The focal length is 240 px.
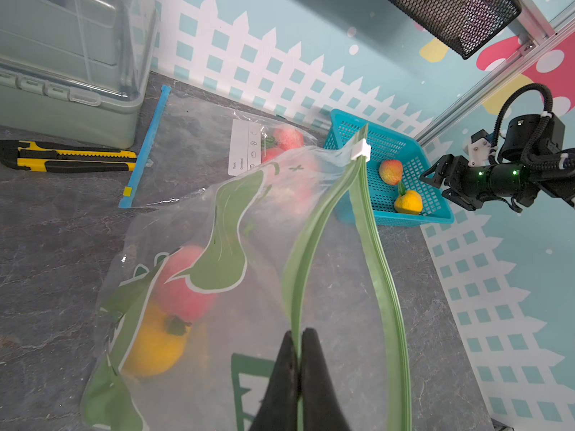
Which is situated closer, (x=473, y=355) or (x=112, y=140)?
(x=112, y=140)

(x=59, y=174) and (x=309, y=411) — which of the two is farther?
(x=59, y=174)

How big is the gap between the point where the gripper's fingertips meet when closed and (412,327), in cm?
54.0

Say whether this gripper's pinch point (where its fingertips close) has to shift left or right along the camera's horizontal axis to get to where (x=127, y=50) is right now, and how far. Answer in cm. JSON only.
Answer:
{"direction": "left", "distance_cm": 18.5}

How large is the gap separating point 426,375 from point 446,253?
0.353 m

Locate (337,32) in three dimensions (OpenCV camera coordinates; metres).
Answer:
(0.108, -0.366, 0.499)

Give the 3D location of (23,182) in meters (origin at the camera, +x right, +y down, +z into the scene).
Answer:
(-0.330, -0.039, 0.318)

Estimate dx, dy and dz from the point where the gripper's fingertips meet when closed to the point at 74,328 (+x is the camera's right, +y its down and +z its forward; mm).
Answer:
(-242, 70, 188)

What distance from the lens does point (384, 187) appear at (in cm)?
70.3

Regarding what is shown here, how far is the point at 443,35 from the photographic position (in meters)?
0.358

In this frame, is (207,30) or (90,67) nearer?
(90,67)

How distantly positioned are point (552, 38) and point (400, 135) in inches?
14.53

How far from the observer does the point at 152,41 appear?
0.364m

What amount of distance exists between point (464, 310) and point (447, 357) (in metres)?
0.176

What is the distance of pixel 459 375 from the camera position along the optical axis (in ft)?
1.739

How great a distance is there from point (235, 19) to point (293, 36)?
0.119 metres

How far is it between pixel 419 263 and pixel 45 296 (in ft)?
2.361

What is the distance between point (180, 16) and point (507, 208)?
0.835 meters

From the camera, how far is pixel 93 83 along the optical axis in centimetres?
27.9

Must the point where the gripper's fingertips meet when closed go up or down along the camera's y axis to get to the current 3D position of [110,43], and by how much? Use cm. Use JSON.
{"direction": "up", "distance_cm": 21.4}

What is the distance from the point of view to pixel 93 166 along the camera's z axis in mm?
352

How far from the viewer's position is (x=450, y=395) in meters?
0.493

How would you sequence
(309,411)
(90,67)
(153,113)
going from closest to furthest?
(309,411), (90,67), (153,113)

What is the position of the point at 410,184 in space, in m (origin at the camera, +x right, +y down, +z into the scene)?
(0.380, -0.089, 0.719)

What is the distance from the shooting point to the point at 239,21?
0.464 metres

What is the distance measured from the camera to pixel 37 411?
0.818ft

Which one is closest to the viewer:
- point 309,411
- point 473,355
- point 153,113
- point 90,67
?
point 309,411
